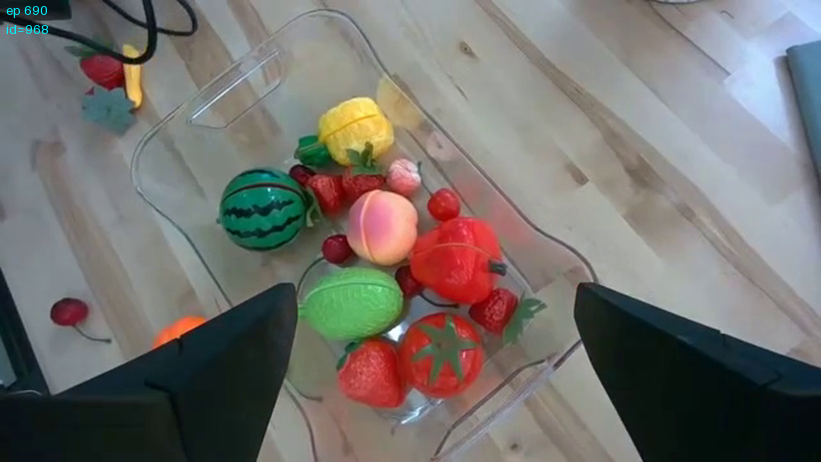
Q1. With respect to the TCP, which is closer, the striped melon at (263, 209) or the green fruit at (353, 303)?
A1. green fruit

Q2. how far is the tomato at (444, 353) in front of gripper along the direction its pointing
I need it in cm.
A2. 12.2

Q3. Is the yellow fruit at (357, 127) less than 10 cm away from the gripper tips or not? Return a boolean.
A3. false

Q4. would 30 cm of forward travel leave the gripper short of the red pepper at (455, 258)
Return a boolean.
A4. false

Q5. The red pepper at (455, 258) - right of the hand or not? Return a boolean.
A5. true

